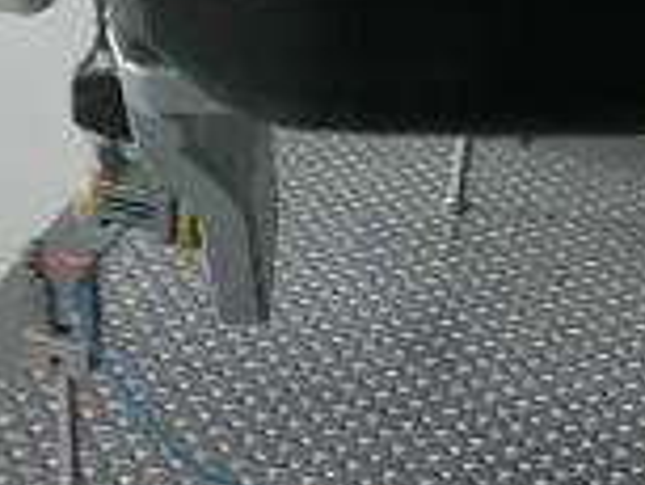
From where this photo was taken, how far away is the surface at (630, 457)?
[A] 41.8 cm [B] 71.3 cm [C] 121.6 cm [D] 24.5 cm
B
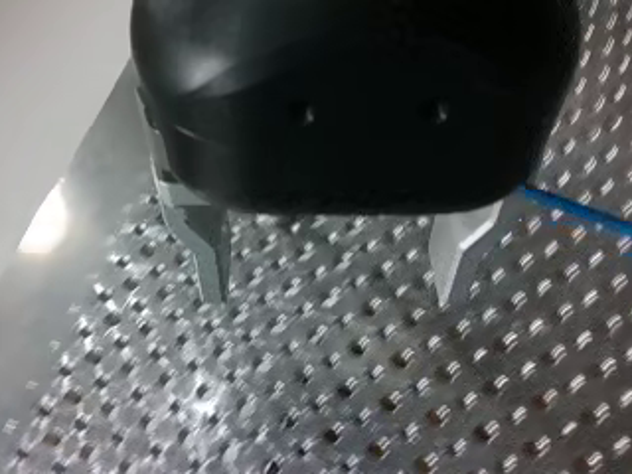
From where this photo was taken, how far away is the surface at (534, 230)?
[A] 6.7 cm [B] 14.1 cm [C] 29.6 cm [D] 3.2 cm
C
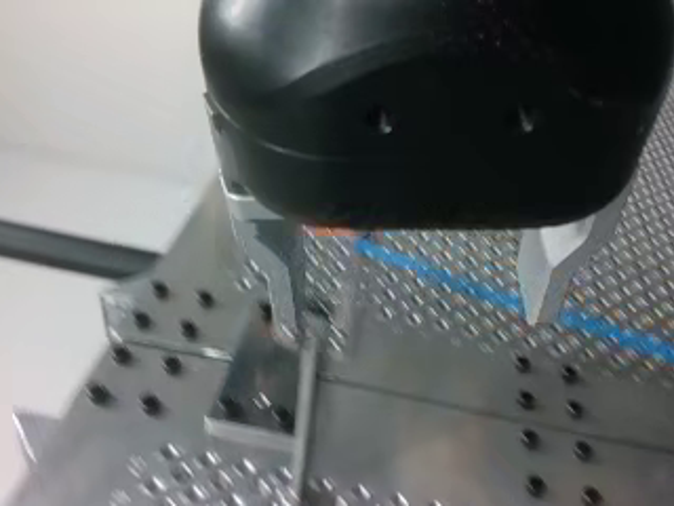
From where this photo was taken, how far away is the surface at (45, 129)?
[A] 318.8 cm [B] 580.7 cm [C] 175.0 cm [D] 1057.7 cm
C
